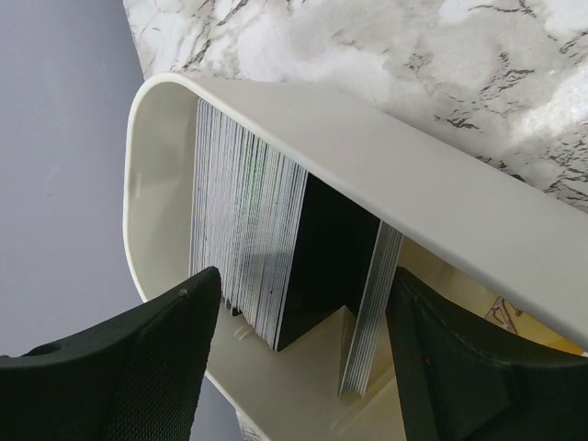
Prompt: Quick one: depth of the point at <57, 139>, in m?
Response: Around 0.280 metres.

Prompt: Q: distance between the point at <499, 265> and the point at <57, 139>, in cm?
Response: About 29.1 centimetres.

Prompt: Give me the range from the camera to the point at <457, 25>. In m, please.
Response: Estimated at 0.139 metres.

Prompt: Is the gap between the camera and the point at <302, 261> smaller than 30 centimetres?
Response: Yes

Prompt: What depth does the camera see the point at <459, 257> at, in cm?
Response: The point at <459, 257> sits about 8.1 centimetres away.

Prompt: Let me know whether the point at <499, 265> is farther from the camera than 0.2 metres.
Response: No

